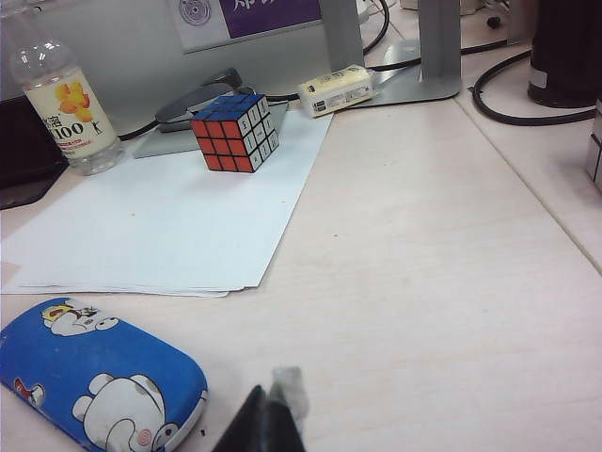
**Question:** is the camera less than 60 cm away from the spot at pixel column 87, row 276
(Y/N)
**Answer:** Y

